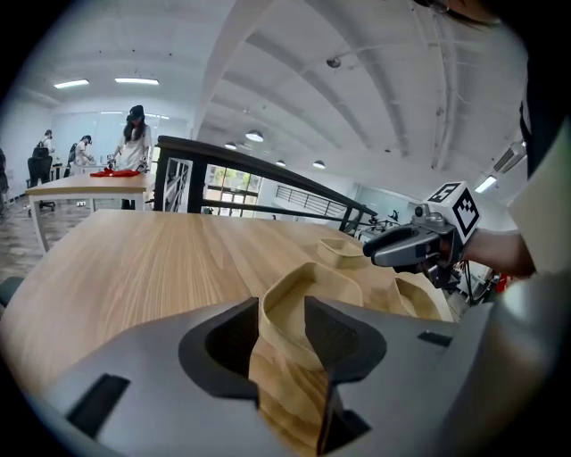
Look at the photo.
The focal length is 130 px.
What depth does the camera see pixel <409, 218> at?
a. 4.24 m
b. 8.57 m
a. 4.24 m
I'd like to know which is nearer the camera: pixel <407, 259> or pixel <273, 194>.
a. pixel <407, 259>
b. pixel <273, 194>
a. pixel <407, 259>
How far back is pixel <354, 157> relative to pixel <381, 245>, as seen by the camera?
a. 2.32 m
b. 1.10 m
c. 0.53 m
d. 4.86 m
d. 4.86 m
